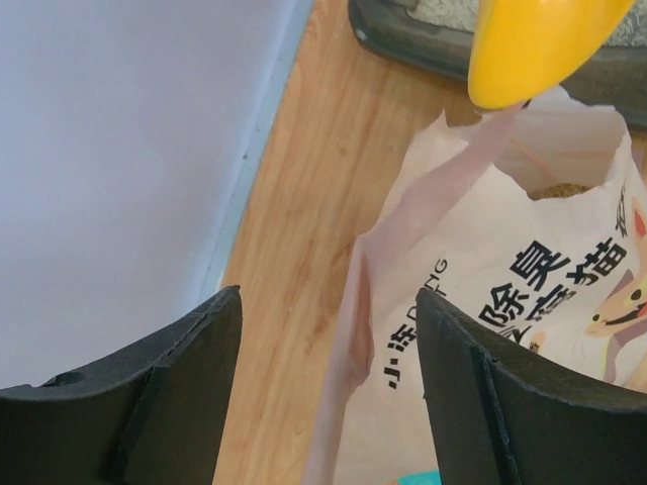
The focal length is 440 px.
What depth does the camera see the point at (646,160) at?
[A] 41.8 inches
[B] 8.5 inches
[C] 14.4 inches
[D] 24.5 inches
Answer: [C] 14.4 inches
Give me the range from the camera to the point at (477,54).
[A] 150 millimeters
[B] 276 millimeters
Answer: [A] 150 millimeters
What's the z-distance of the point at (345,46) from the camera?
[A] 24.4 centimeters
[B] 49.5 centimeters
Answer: [B] 49.5 centimeters
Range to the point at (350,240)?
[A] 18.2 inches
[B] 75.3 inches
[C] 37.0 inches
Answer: [A] 18.2 inches
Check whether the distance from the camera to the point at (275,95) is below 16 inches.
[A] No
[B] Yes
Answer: [A] No
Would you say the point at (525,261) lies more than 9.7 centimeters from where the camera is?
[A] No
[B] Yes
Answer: [B] Yes
